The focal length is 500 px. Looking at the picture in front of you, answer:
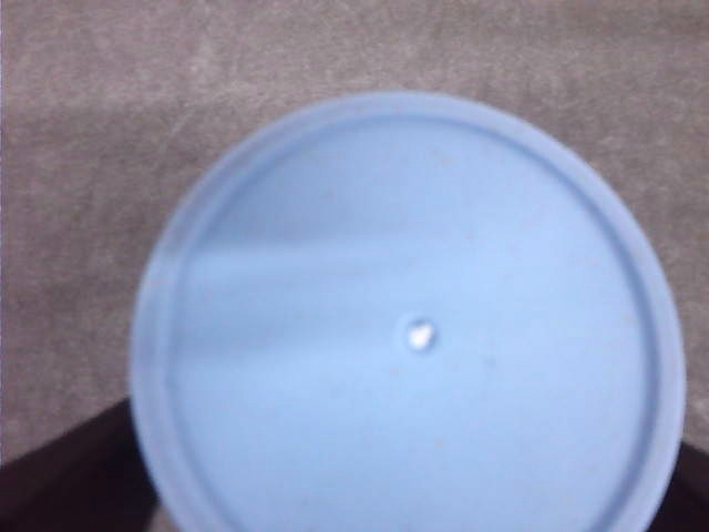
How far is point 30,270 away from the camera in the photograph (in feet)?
0.509

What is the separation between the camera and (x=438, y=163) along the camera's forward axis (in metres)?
0.075

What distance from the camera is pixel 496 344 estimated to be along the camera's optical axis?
0.071 m

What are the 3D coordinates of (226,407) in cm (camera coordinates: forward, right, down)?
(6.8, -1.9, 1.9)

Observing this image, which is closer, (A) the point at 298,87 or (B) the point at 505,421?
(B) the point at 505,421

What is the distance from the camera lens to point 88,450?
0.074 m

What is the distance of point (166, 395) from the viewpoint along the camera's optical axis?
0.222 feet

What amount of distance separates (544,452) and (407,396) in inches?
0.78

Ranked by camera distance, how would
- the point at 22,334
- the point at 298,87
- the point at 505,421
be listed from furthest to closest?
the point at 298,87 > the point at 22,334 > the point at 505,421

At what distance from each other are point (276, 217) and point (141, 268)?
0.342ft

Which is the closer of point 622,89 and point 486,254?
point 486,254

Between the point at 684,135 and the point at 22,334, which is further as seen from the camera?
the point at 684,135

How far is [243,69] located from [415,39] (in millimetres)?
66

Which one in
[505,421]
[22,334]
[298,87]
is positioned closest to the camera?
[505,421]

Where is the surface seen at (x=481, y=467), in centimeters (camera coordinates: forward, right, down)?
(6.8, 1.5, 2.7)

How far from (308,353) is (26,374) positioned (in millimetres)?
121

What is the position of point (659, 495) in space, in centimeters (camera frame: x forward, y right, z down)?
(6.8, 3.9, 3.1)

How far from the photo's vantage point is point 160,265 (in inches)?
2.76

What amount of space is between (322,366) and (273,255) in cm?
1.7

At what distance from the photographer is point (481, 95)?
0.189 m

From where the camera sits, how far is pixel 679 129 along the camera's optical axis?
0.195m

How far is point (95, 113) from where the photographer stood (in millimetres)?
172

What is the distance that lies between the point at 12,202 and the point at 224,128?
7.0 centimetres
